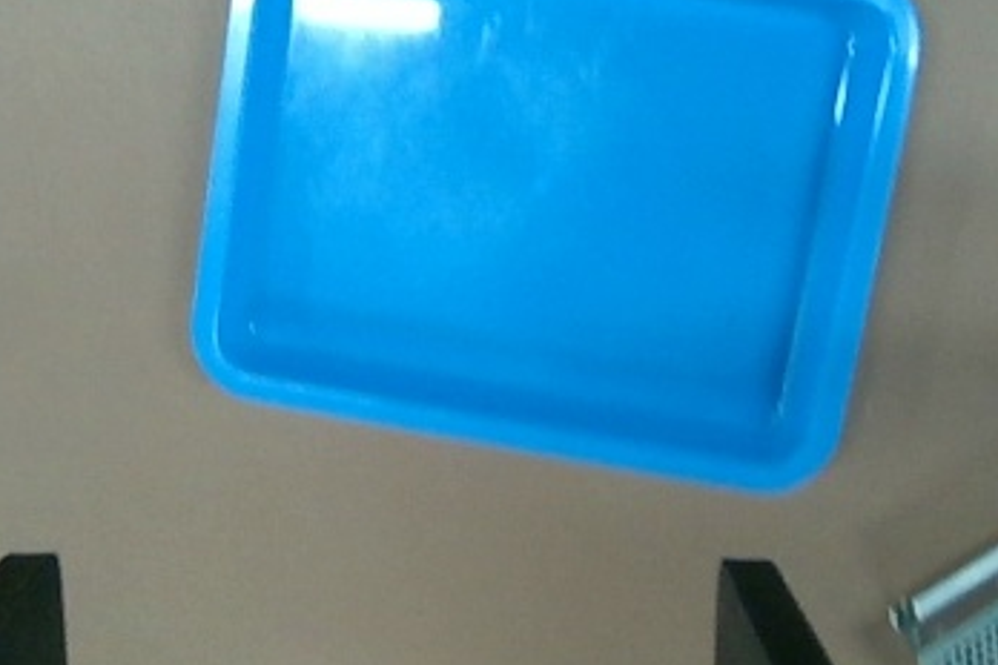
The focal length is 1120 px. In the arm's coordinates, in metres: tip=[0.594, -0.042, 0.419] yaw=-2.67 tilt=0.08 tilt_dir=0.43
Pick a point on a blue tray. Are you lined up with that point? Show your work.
Blue tray: at (273, 333)
Going straight down, the gripper lands at: (504, 250)
Offset right in the picture ≈ -0.125 m
Offset up in the picture ≈ -0.044 m
Picture right, in the arm's axes = (cos(yaw), sin(yaw)) = (cos(-2.67), sin(-2.67)) = (-0.891, -0.454)
Picture up, in the arm's axes = (-sin(yaw), cos(yaw)) = (0.454, -0.891)
Move = offset right · picture right + offset up · picture up = -0.125 · (-0.891, -0.454) + (-0.044) · (0.454, -0.891) = (0.091, 0.096) m
Goal = tip + move = (0.594, -0.042) + (0.091, 0.096) = (0.685, 0.054) m
Distance to move = √(0.091² + 0.096²) = 0.132 m
Lined up (within 0.02 m)? 0.132 ≥ 0.02, so no
